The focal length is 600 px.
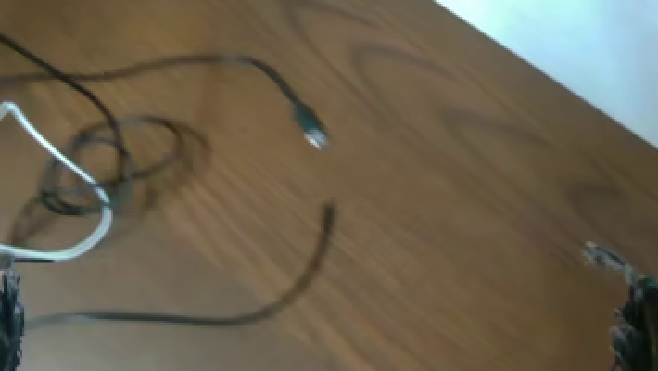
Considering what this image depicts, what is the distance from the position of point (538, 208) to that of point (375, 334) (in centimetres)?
18.9

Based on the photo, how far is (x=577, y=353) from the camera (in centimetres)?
51.5

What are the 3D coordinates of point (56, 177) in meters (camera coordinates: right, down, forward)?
(-0.243, -0.008, 0.529)

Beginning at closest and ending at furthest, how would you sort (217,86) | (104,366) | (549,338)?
1. (104,366)
2. (549,338)
3. (217,86)

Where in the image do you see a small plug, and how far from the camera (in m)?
[312, 138], 0.561 m

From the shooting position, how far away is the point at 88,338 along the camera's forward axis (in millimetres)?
486

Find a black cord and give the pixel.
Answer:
[327, 232]

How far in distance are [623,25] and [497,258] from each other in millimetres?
225

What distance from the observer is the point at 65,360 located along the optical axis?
47.9cm

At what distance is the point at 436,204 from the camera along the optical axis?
0.549 m

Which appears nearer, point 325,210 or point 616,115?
point 325,210

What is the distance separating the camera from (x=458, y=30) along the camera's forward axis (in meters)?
0.617

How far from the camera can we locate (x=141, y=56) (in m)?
0.578

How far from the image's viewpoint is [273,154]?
554mm

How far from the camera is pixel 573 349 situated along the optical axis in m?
0.515

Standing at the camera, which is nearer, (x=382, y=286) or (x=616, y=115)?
(x=382, y=286)

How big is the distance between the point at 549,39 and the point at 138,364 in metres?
0.464

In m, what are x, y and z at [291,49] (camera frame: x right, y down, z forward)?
(-0.037, -0.137, 0.594)

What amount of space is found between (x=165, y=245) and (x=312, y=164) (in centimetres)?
14.8
